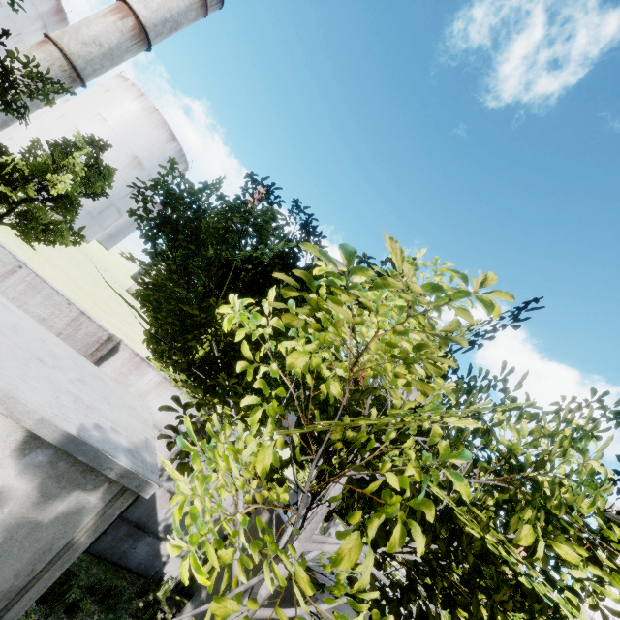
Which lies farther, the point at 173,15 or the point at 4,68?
the point at 173,15

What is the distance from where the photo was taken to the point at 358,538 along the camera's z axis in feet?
6.49

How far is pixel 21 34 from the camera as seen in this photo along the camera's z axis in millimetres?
69625

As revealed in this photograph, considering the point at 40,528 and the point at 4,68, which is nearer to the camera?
the point at 40,528

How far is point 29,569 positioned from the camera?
3.12m

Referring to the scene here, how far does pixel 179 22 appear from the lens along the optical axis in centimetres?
4509

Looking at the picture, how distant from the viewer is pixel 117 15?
40406mm

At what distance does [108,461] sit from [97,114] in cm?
9393

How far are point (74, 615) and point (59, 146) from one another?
589 inches

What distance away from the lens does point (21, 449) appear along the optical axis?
9.72 ft

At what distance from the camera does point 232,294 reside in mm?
2209

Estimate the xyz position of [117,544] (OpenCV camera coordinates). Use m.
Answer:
(-4.37, 5.34, 7.05)

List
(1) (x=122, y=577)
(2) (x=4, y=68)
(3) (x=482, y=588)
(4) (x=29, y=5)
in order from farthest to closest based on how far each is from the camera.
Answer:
(4) (x=29, y=5) → (2) (x=4, y=68) → (1) (x=122, y=577) → (3) (x=482, y=588)

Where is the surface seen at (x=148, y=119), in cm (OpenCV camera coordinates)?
(-3893, -4594, 7481)

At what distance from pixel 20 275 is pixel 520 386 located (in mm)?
7862

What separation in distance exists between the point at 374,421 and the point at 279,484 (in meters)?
1.82

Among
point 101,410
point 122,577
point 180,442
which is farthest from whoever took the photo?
point 122,577

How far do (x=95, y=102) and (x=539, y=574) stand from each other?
3913 inches

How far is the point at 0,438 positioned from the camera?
288 cm

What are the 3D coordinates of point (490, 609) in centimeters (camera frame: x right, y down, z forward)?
(152, 253, 261)

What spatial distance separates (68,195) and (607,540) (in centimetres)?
1723

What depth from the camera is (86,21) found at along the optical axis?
39344 millimetres
